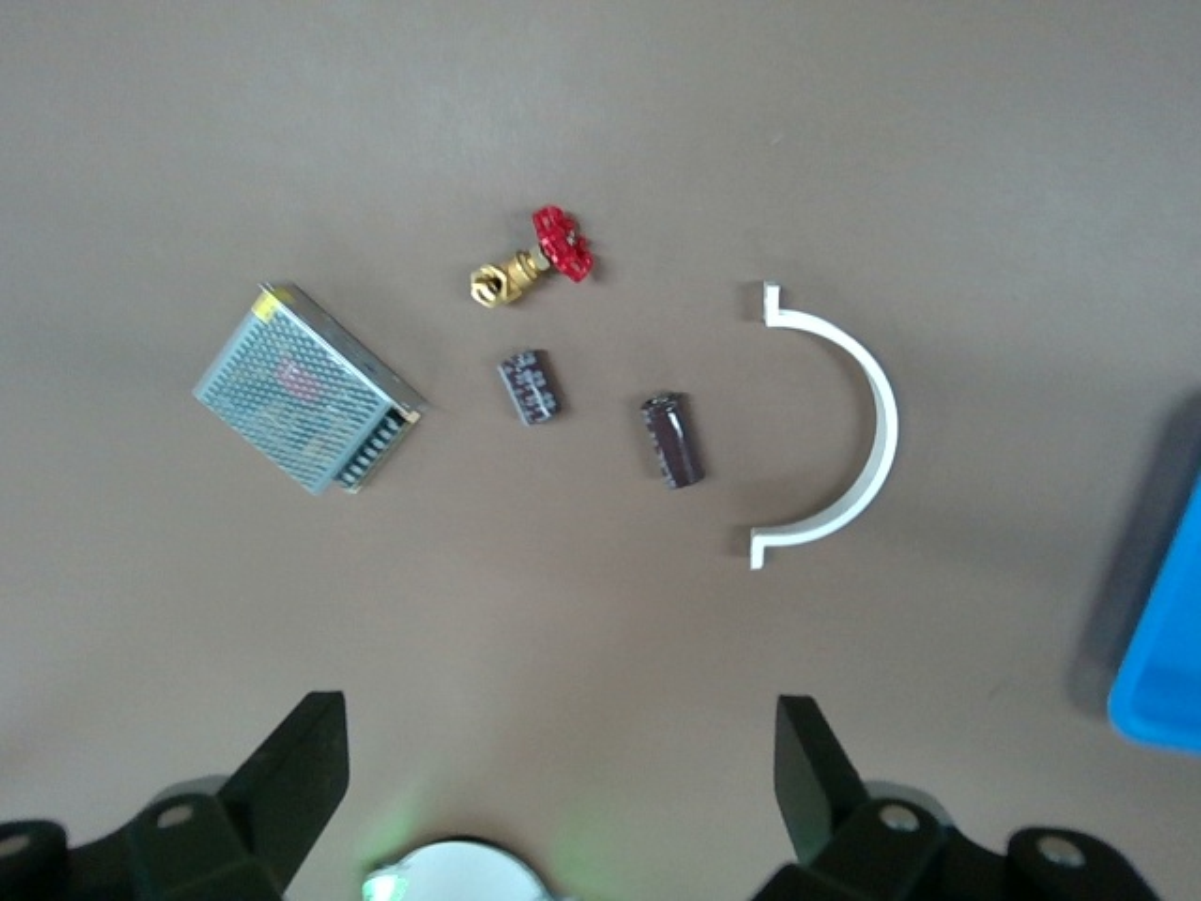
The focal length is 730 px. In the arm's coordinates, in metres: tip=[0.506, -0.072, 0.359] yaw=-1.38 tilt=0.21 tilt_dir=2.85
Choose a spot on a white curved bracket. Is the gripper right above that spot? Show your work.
White curved bracket: pixel (822, 524)
Going straight down, the gripper lands at: (642, 409)
Offset right in the picture: about 0.125 m
Offset up in the picture: about -0.081 m
Picture right, in the arm's axes = (cos(yaw), sin(yaw)) = (cos(-1.38), sin(-1.38)) = (0.190, -0.982)
Picture up, in the arm's axes = (-sin(yaw), cos(yaw)) = (0.982, 0.190)
Move = offset right * picture right + offset up * picture up = 0.125 * (0.190, -0.982) + (-0.081) * (0.982, 0.190) = (-0.056, -0.138) m
New position = tip + move = (0.506, -0.072) + (-0.056, -0.138) = (0.450, -0.210) m
Distance to move = sqrt((-0.056)^2 + (-0.138)^2) = 0.149 m
Lined up (within 0.02 m)? 0.149 >= 0.02, so no
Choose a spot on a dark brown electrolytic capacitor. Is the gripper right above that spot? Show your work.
Dark brown electrolytic capacitor: pixel (661, 412)
Going straight down, the gripper lands at: (642, 409)
Offset right in the picture: about 0.013 m
Offset up in the picture: about -0.001 m
Picture right, in the arm's axes = (cos(yaw), sin(yaw)) = (cos(-1.38), sin(-1.38)) = (0.190, -0.982)
Picture up, in the arm's axes = (-sin(yaw), cos(yaw)) = (0.982, 0.190)
Move = offset right * picture right + offset up * picture up = 0.013 * (0.190, -0.982) + (-0.001) * (0.982, 0.190) = (0.001, -0.013) m
New position = tip + move = (0.506, -0.072) + (0.001, -0.013) = (0.507, -0.085) m
Distance to move = sqrt(0.001^2 + (-0.013)^2) = 0.013 m
Lined up (within 0.02 m)? 0.013 < 0.02, so yes
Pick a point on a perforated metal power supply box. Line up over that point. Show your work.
Perforated metal power supply box: pixel (293, 383)
Going straight down, the gripper lands at: (642, 409)
Offset right in the picture: about -0.242 m
Offset up in the picture: about 0.021 m
Picture right, in the arm's axes = (cos(yaw), sin(yaw)) = (cos(-1.38), sin(-1.38)) = (0.190, -0.982)
Picture up, in the arm's axes = (-sin(yaw), cos(yaw)) = (0.982, 0.190)
Move = offset right * picture right + offset up * picture up = -0.242 * (0.190, -0.982) + 0.021 * (0.982, 0.190) = (-0.025, 0.242) m
New position = tip + move = (0.506, -0.072) + (-0.025, 0.242) = (0.481, 0.170) m
Distance to move = sqrt((-0.025)^2 + 0.242^2) = 0.243 m
Lined up before the move (within 0.02 m)? 0.243 >= 0.02, so no
